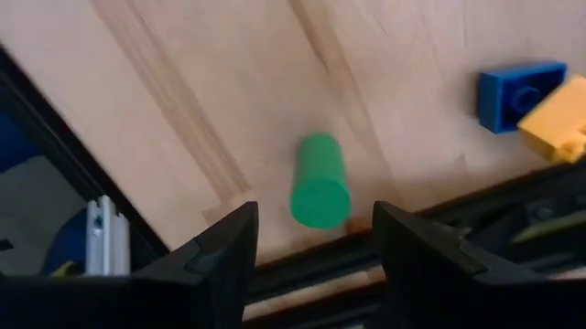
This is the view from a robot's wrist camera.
For a grab at the centre of this view, which way should the robot correct to get the yellow block @ (x=552, y=127), right or left?
right
When the yellow block @ (x=552, y=127) is dragged toward the photo's centre, which side of it trails, right or left?
right
